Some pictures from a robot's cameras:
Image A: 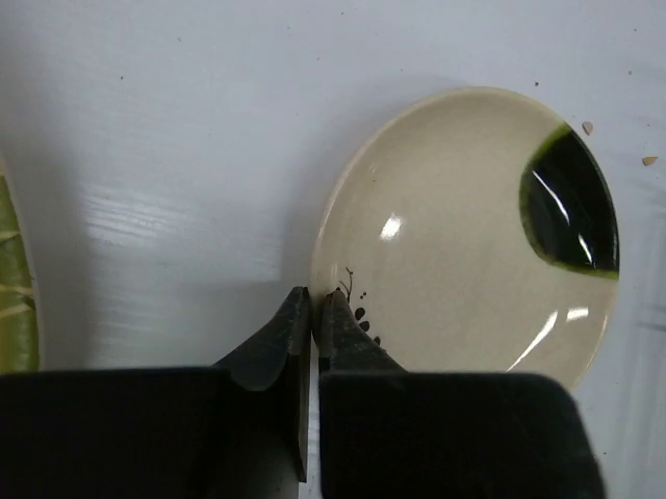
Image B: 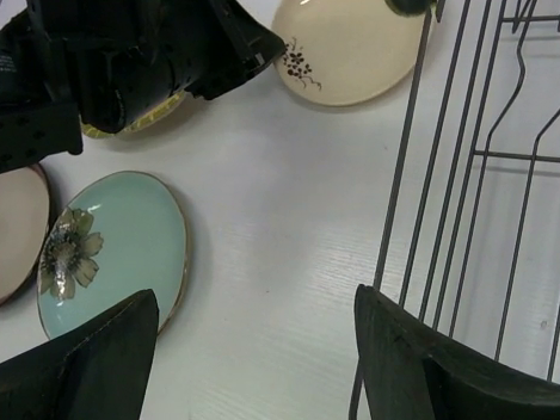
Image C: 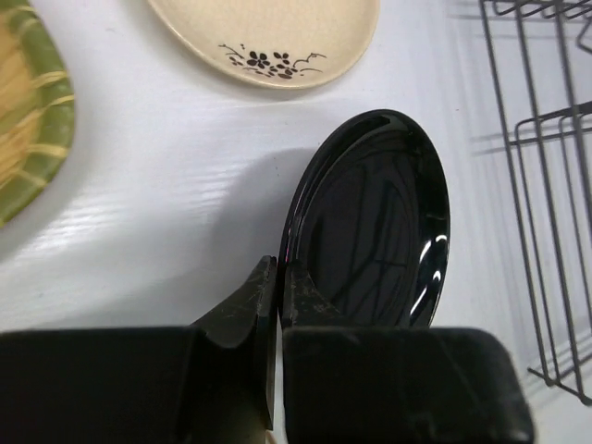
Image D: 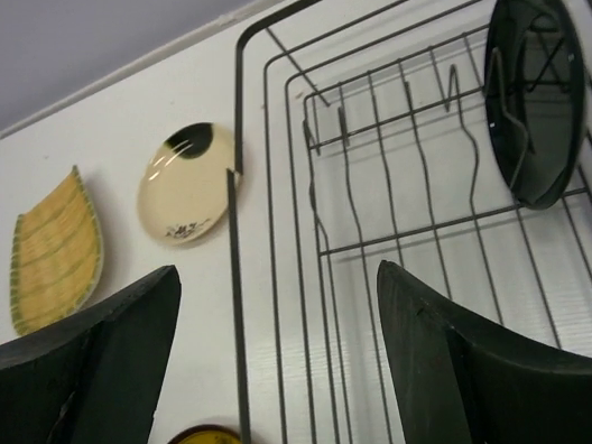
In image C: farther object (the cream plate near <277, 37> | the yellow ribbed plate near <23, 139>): cream plate
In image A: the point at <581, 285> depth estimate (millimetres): 197
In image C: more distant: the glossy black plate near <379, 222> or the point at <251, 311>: glossy black plate near <379, 222>
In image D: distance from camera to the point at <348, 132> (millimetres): 442
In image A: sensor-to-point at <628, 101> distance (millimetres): 213
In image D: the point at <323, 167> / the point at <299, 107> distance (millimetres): 86
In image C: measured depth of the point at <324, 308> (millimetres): 93
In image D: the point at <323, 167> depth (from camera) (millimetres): 442
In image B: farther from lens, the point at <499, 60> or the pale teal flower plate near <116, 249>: pale teal flower plate near <116, 249>
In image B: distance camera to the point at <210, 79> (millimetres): 376
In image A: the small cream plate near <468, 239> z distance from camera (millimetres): 174
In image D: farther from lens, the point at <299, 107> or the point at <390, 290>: point at <299, 107>
